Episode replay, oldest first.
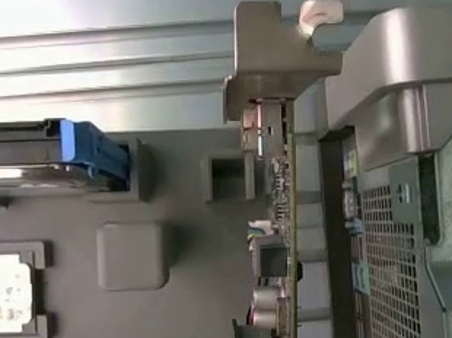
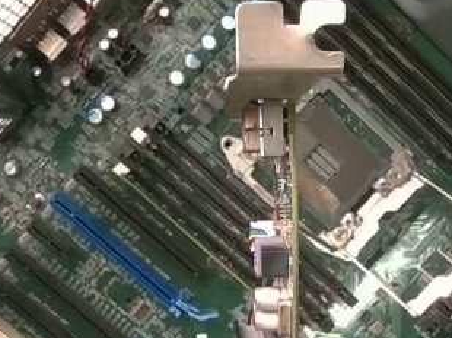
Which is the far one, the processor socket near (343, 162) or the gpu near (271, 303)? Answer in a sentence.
I'd go with the processor socket.
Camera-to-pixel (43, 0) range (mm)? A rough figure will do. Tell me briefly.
Roughly 291mm from the viewpoint.
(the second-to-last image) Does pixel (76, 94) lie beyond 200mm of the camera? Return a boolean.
true
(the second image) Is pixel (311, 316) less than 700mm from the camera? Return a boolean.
true
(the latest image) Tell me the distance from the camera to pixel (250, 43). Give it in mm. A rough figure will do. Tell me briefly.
Depth: 129mm.
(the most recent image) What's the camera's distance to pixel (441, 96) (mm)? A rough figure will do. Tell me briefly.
Depth: 329mm.
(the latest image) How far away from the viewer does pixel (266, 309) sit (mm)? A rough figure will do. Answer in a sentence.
It's about 161mm away.
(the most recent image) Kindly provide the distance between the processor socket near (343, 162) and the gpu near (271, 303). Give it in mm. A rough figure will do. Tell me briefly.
Best guess: 181mm.
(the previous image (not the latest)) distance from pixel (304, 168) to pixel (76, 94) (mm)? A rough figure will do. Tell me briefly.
About 162mm.
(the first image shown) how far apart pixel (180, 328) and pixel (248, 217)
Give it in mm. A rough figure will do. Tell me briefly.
Estimated: 87mm.
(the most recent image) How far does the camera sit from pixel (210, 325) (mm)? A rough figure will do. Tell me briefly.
Roughly 332mm from the viewpoint.
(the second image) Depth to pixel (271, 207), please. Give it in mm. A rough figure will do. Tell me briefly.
Approximately 330mm.
